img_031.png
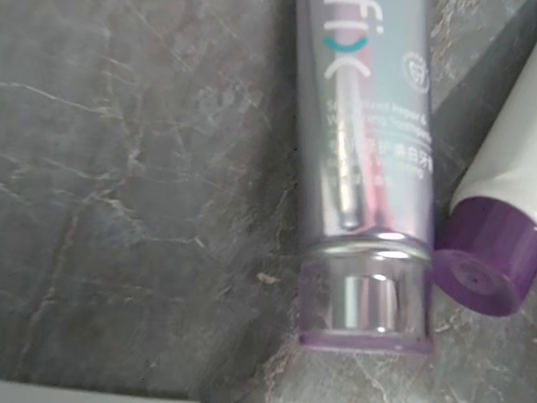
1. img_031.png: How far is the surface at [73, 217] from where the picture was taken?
4.8 in.
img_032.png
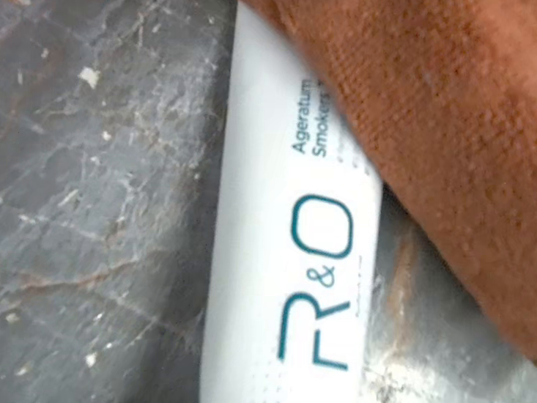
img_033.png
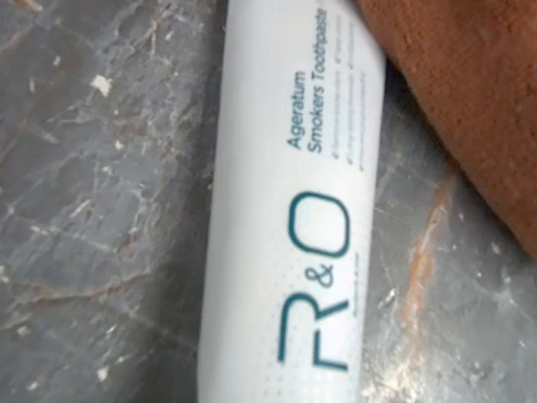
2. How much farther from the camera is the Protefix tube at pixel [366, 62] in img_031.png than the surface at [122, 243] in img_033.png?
0.9 in.
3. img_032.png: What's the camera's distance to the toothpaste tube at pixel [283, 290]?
3.5 in.
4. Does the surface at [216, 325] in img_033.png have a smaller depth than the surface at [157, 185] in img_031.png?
Yes.
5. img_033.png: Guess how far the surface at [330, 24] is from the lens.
4.2 in.
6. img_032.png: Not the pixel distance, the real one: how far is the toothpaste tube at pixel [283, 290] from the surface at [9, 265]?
2.2 in.
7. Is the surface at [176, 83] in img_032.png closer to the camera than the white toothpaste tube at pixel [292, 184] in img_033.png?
No.
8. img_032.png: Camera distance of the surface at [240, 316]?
3.6 in.
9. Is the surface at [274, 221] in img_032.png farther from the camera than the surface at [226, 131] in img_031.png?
No.
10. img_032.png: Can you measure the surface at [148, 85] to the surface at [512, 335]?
3.8 in.
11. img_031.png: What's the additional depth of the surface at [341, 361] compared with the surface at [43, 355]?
0.9 in.
